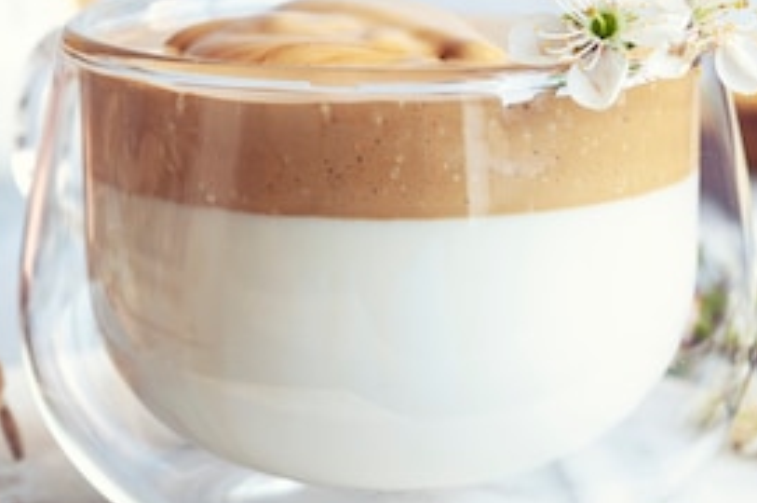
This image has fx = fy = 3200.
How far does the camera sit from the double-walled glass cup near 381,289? Approx. 16.5 inches
